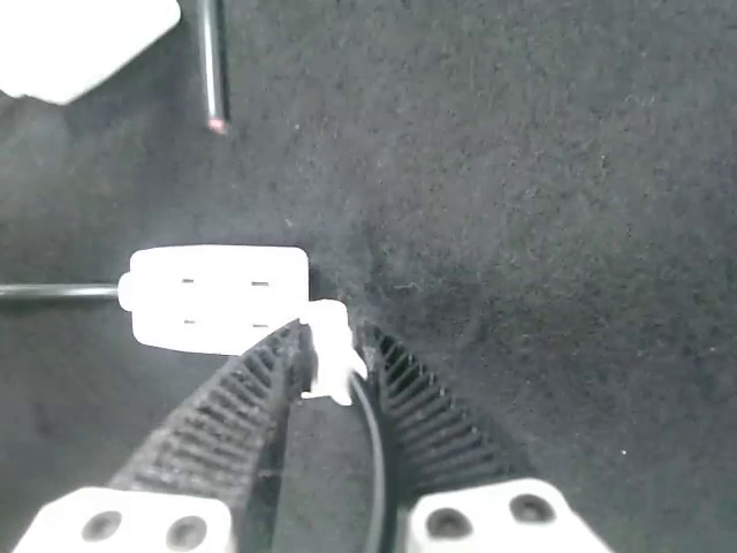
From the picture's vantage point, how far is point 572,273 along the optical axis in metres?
0.15

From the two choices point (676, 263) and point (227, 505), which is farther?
point (676, 263)

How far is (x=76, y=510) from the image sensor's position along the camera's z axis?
0.07m

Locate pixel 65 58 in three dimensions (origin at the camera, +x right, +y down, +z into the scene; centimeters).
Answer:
(-8.0, -5.7, 14.2)

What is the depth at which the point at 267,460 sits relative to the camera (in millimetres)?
89

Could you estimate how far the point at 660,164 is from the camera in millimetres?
146

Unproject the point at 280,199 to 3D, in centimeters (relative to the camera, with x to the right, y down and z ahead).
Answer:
(-2.5, -2.1, 15.8)

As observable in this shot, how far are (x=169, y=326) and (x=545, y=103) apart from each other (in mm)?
123

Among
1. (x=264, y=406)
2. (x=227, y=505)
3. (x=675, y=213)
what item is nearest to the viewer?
(x=227, y=505)

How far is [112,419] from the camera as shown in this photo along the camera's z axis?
0.562 feet

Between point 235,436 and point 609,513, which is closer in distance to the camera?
point 235,436

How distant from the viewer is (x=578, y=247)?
0.15 meters

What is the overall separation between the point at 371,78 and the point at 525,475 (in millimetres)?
113

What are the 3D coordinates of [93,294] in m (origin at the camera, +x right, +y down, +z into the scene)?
(-0.085, 0.008, 0.167)

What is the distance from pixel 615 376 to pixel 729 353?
1.26 inches

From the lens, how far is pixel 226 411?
95mm

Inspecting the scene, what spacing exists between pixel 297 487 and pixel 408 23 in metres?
0.14

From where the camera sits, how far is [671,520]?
15.6 cm

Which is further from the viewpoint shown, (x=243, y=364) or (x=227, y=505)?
(x=243, y=364)

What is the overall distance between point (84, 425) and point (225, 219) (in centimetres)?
8.4

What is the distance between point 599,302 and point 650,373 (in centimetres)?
2.6

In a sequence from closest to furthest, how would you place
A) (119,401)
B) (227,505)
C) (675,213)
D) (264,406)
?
1. (227,505)
2. (264,406)
3. (675,213)
4. (119,401)

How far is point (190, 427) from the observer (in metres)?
0.09
